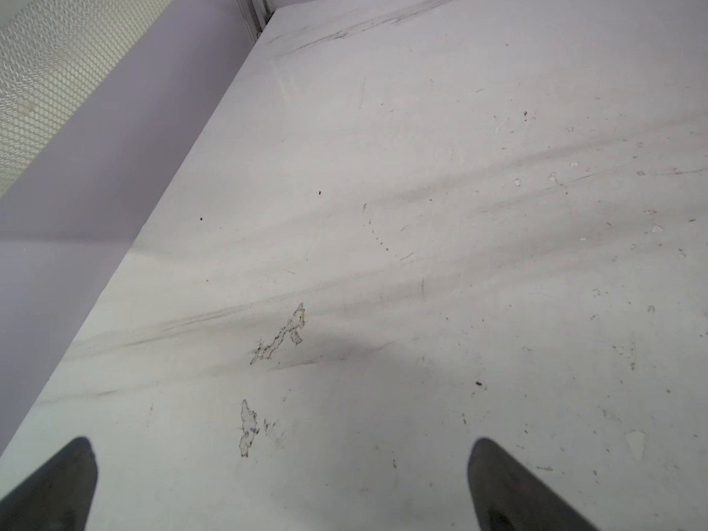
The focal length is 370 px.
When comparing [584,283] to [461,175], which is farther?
[461,175]

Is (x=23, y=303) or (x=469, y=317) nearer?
(x=469, y=317)

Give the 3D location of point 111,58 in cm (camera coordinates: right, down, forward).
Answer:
(-13.6, -10.9, 18.3)

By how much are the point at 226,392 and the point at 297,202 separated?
142 mm

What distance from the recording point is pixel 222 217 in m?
0.299

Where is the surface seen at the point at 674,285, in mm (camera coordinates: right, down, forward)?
(150, 8, 211)

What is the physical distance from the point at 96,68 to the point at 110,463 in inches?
8.58

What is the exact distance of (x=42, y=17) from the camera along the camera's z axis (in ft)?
0.423

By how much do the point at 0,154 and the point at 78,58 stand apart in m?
0.059

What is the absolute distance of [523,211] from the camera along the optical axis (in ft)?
0.814

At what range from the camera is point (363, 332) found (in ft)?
0.740

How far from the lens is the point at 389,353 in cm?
21.6

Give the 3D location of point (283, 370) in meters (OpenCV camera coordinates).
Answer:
(-0.044, 0.059, 0.222)

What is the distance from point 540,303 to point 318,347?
0.121m

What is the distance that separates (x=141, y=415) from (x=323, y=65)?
34.6 centimetres

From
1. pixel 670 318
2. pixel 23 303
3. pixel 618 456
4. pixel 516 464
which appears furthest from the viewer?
pixel 23 303

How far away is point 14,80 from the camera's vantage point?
0.420 ft

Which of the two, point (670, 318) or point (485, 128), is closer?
point (670, 318)

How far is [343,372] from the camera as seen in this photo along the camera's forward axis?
215 mm

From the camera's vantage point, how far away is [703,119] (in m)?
0.257

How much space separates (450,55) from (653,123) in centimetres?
15.6

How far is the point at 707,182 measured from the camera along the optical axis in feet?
0.775

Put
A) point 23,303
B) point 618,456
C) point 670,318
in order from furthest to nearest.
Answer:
point 23,303 → point 670,318 → point 618,456
